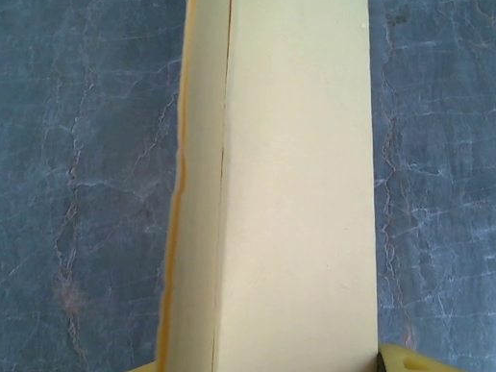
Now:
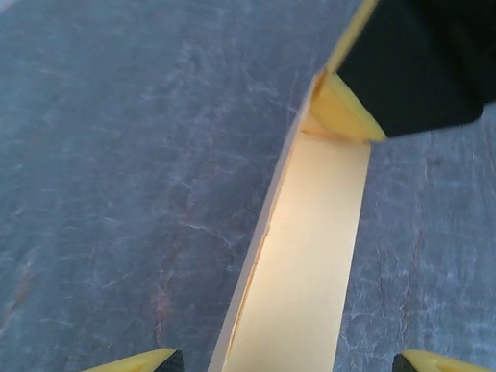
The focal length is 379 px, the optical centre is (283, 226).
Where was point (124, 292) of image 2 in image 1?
[17, 294]
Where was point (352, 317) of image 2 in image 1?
hidden
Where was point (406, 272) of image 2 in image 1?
[382, 181]
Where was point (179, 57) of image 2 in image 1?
out of view
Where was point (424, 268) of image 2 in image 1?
[406, 170]
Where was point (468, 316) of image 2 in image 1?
[473, 221]
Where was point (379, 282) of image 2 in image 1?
hidden
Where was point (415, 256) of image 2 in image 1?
[392, 155]
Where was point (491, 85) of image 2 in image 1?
moved
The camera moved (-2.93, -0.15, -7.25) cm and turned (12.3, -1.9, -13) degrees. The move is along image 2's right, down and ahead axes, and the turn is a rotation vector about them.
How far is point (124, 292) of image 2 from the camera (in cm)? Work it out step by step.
In image 1: (17, 294)
Lens distortion: small
Corrected for the turn = (17, 294) rotated by (-12.3, 1.9, 13) degrees = (6, 316)
Disparity in x = 6 - 124 = -118 px
Pixels from centre = 6 - 283 = -277 px
Depth = (focal length · move right - pixels from centre · move ahead) / disparity = (379 · (-2.93) - (-277) · (-7.25)) / (-118) = (-1110.47 - 2008.25) / (-118) = -3118.72 / (-118) = 26.4 cm
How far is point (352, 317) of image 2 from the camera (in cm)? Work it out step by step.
In image 1: hidden, so can't triangulate
Estimated depth ≈ 25.2 cm
